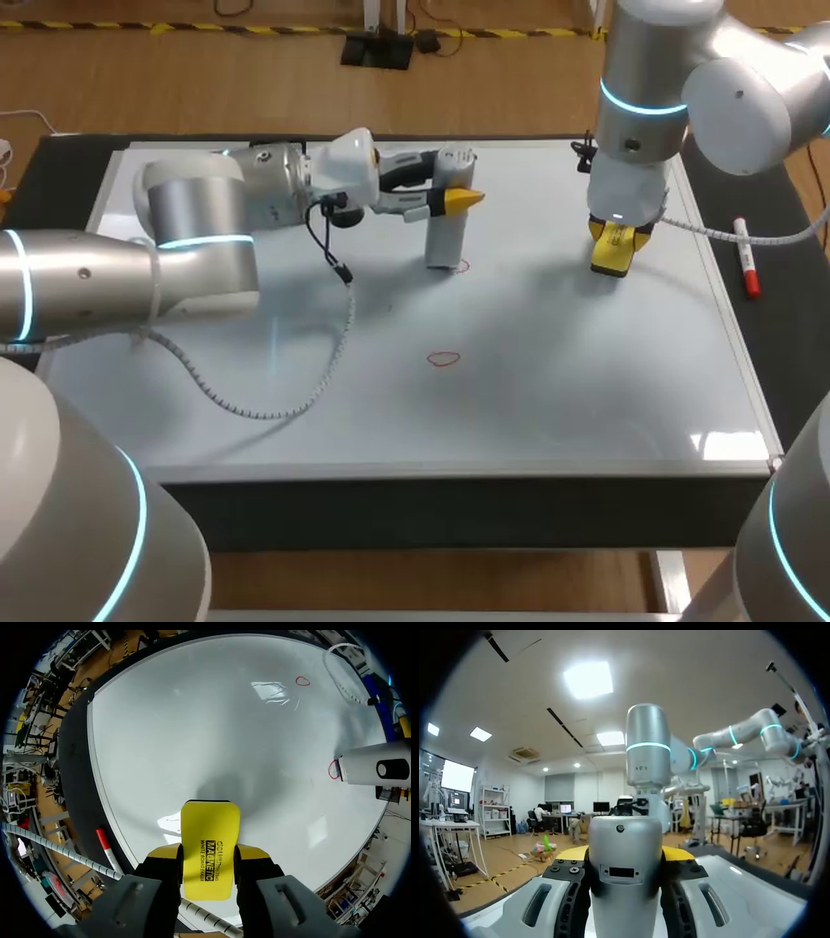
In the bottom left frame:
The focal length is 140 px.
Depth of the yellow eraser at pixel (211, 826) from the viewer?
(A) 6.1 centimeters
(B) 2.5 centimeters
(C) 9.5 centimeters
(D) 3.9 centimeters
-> (C)
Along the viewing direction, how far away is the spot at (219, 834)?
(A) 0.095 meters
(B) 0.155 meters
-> (A)
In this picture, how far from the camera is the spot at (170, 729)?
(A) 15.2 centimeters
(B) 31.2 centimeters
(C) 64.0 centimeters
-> (A)
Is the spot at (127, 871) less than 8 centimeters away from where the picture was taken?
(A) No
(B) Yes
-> (A)
